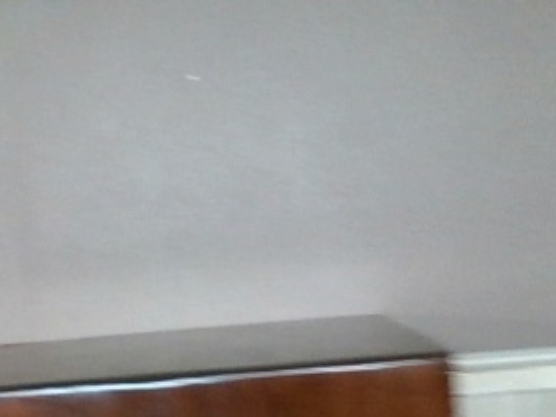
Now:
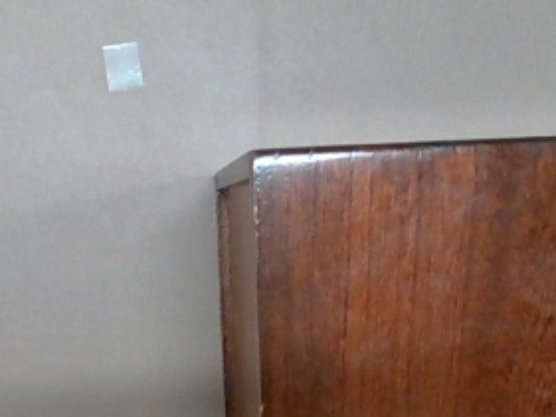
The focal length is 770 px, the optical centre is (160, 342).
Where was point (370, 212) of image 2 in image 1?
out of view
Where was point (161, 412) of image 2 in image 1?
out of view
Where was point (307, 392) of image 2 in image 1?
out of view
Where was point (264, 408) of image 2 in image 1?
out of view
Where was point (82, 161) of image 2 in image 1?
out of view
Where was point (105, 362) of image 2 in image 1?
out of view
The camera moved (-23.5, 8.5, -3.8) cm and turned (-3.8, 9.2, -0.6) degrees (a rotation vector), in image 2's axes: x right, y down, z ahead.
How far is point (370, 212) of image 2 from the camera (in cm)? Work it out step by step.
In image 1: out of view, so can't triangulate
Estimated depth ~ 33.1 cm
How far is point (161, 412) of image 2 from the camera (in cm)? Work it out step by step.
In image 1: out of view, so can't triangulate
Estimated depth ~ 55.8 cm
